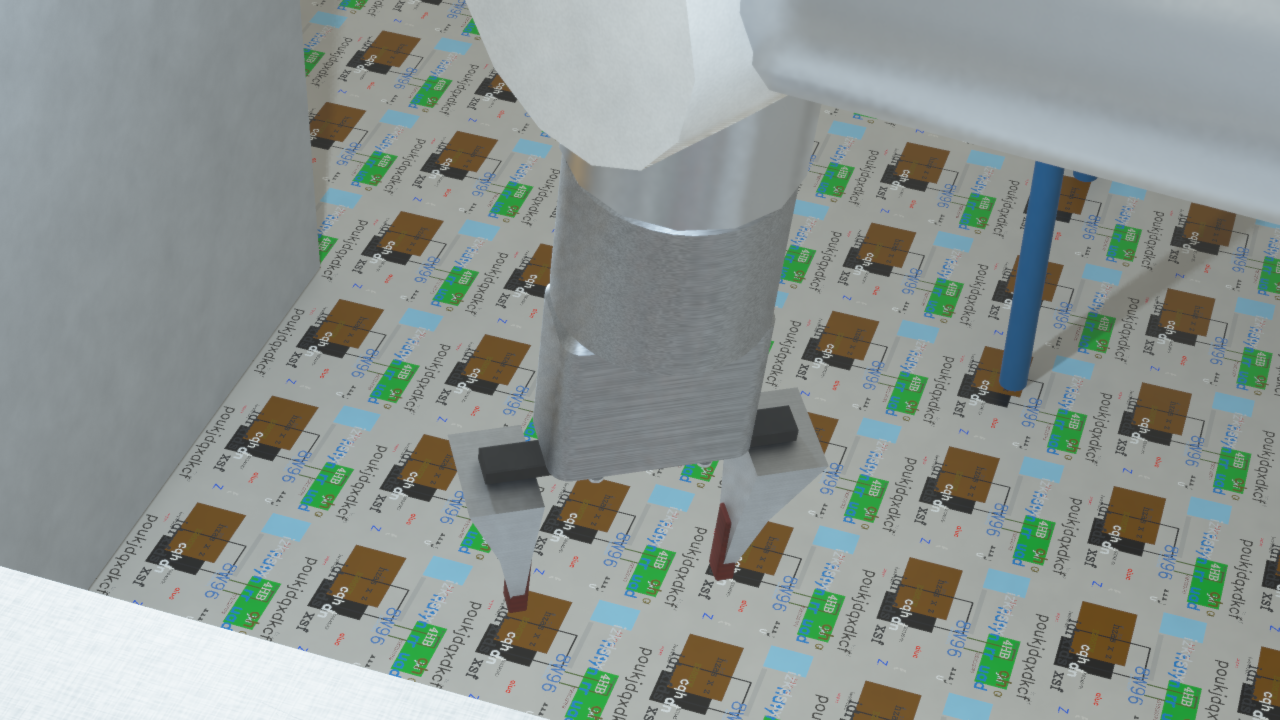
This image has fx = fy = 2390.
1. How far back from the lens is the surface at <903, 384> (cm)? Reply in plain English.
Roughly 239.9 centimetres.
2. Pick the farther one: the surface at <332, 82> or the surface at <561, 236>. Reply in plain English.
I think the surface at <332, 82>.
3. Estimate how far from the lens the surface at <976, 90> is. Answer in cm. Reply in plain English.
Roughly 49.6 centimetres from the viewpoint.
4. From this vantage point, how far off is the surface at <1062, 71> (cm)? Reply in plain English.
Its depth is about 47.5 centimetres.
